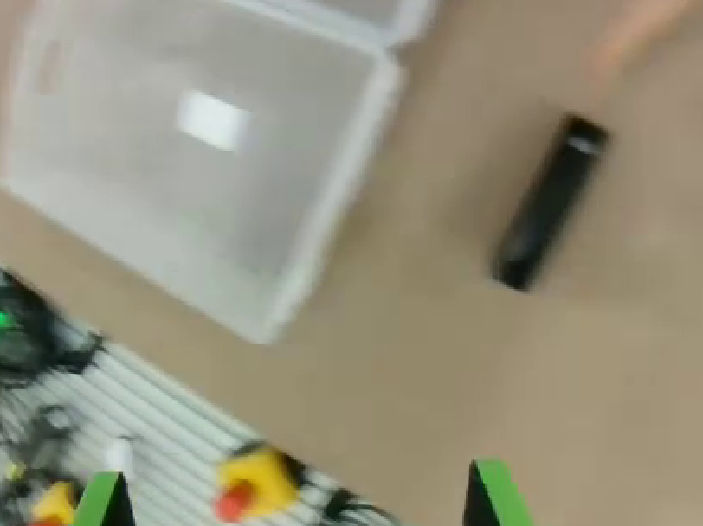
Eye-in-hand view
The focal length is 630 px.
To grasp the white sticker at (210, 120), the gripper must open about 4 cm.
